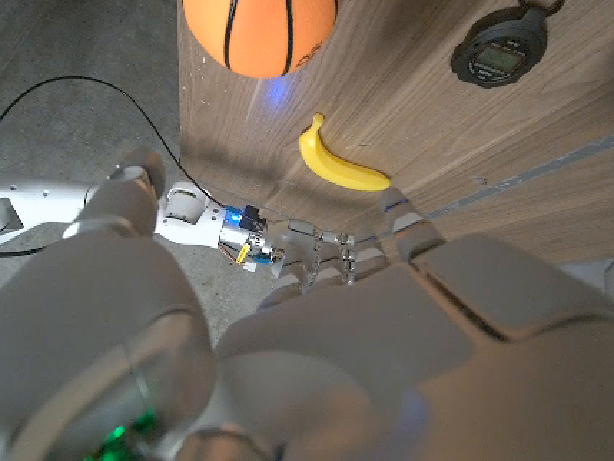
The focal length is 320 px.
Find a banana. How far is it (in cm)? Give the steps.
Pixel: (359, 179)
Opposite edges: (306, 132), (367, 191)
Apparent size = sqrt((367 - 306)^2 + (191 - 132)^2) = 85 px
Physical size: about 13.2 cm
Distance from the camera = focal length * physical size / apparent size = 320 * 13.2 / 85 = 49.7 cm
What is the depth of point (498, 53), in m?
0.27
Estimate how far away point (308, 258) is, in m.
0.53
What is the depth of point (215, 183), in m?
0.75
